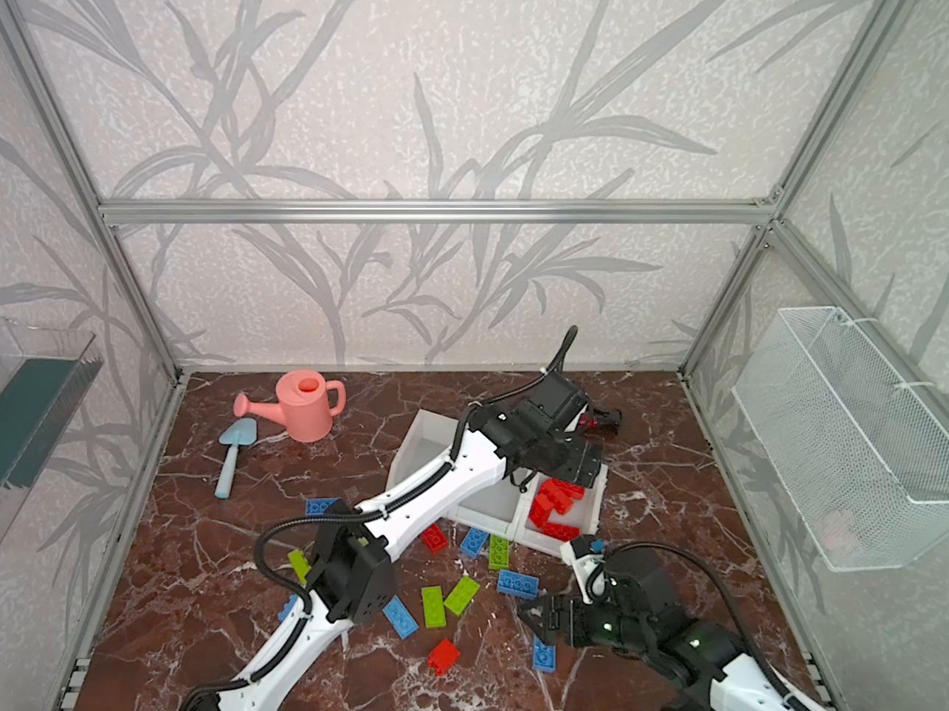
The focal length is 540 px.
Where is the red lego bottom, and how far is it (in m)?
(445, 653), 0.817 m
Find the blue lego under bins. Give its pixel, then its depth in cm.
(472, 543), 94.2 cm
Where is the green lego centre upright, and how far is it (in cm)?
(433, 606), 88.5 cm
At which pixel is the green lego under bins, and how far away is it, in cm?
(499, 545), 93.9 cm
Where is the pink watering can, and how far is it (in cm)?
(308, 404), 102.6 cm
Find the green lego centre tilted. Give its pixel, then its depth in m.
(460, 595), 0.891 m
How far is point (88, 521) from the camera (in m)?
0.972
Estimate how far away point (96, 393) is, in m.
1.000
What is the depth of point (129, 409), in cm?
111.2
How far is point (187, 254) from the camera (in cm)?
104.1
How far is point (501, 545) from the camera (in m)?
0.939
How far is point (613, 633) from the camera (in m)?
0.692
